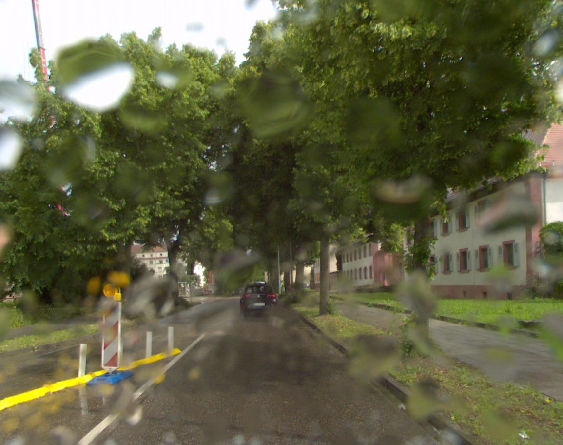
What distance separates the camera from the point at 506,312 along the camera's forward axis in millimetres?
15387

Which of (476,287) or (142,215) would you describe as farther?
(476,287)

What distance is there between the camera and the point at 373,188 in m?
8.60

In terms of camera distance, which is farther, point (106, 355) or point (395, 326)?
point (395, 326)

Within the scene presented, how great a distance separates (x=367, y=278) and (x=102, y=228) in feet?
168

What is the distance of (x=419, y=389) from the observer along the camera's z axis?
19.9ft

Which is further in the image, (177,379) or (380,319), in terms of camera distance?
(380,319)

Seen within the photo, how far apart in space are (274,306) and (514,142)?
14806 millimetres

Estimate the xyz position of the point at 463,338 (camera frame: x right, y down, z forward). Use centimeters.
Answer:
(401, 257, 1049)

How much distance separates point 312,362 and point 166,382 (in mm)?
2798

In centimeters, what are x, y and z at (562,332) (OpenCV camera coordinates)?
(612, 241, 1053)

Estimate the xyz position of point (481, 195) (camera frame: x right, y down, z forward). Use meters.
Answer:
(13.26, -1.61, 32.86)

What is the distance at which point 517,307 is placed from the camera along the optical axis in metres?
17.0

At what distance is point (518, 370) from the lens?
22.2 feet

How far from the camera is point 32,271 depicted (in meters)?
27.6

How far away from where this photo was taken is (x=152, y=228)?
19699 mm

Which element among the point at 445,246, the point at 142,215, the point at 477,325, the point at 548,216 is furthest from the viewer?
the point at 445,246

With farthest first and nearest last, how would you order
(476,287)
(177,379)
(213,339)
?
1. (476,287)
2. (213,339)
3. (177,379)

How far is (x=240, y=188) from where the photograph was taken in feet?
115

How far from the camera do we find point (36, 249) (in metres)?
28.1

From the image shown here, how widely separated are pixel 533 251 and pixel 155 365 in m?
25.0

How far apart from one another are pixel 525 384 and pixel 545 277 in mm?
23531

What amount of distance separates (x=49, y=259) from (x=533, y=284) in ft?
91.3
